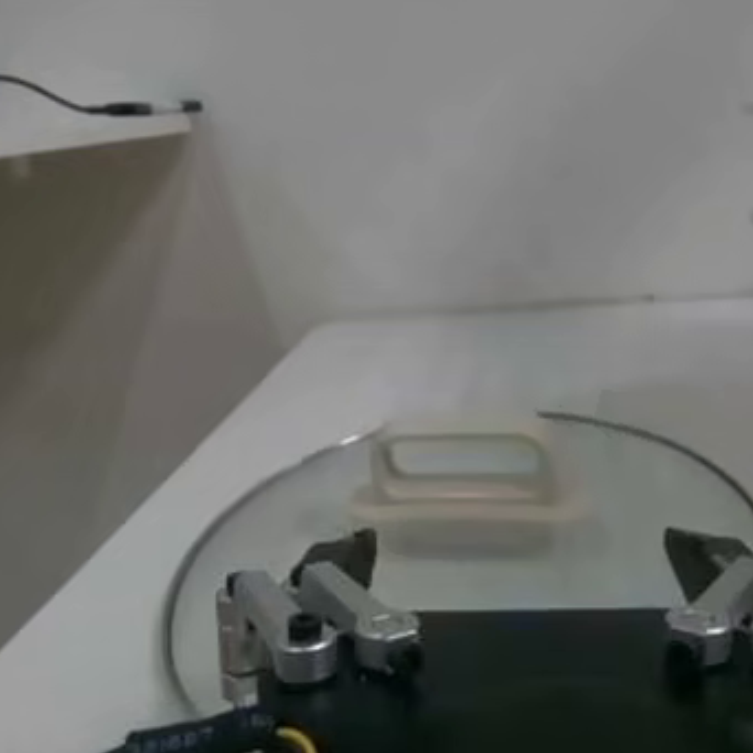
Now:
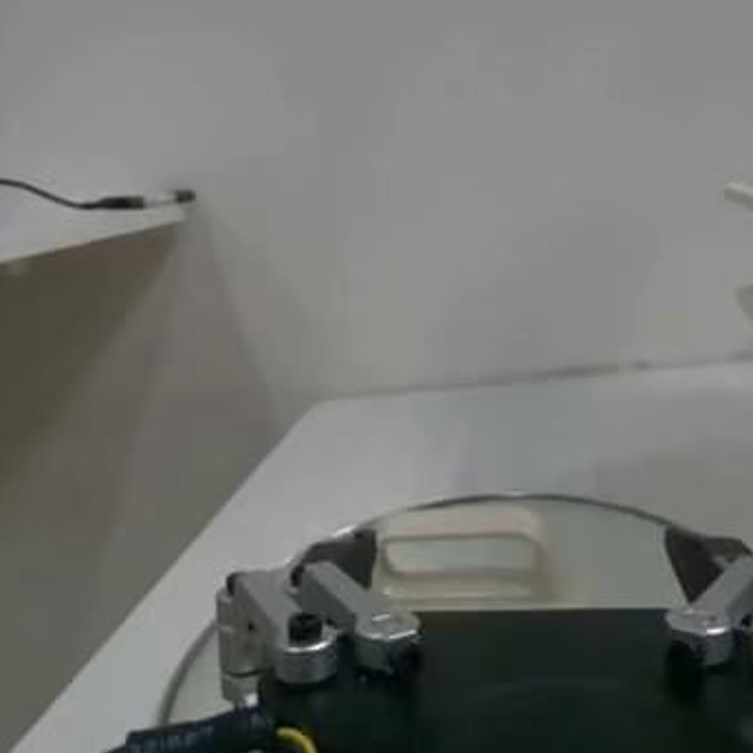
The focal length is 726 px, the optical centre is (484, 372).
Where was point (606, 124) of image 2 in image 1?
[626, 46]
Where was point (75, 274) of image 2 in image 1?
[79, 183]
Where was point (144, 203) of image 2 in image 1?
[151, 110]
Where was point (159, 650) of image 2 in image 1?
[164, 544]
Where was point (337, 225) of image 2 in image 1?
[347, 142]
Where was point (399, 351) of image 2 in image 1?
[405, 274]
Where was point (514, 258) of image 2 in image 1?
[525, 183]
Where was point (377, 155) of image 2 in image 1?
[389, 70]
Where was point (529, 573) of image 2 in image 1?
[533, 477]
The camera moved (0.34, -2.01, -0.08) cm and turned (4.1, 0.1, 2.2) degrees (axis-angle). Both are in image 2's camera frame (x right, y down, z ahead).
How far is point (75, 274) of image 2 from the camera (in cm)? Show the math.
Same point in image 1: (79, 183)
Lens distortion: small
Corrected for the turn = (79, 183) rotated by (-4.1, -0.1, -2.2) degrees = (78, 253)
Disparity in y = 253 − 274 = -21 px
Pixels from centre = 253 − 372 = -119 px
Depth = (focal length × move down − pixels from centre × move ahead) / disparity = (726 × (-2.01) − (-119) × (-0.08)) / (-21) = (-1459.26 − 9.52) / (-21) = -1468.78 / (-21) = 69.9 cm
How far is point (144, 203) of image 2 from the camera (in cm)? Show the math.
Same point in image 1: (151, 110)
Lens distortion: small
Corrected for the turn = (151, 110) rotated by (-4.1, -0.1, -2.2) degrees = (148, 180)
Disparity in y = 180 − 203 = -23 px
Pixels from centre = 180 − 372 = -192 px
Depth = (focal length × move down − pixels from centre × move ahead) / disparity = (726 × (-2.01) − (-192) × (-0.08)) / (-23) = (-1459.26 − 15.36) / (-23) = -1474.62 / (-23) = 64.1 cm
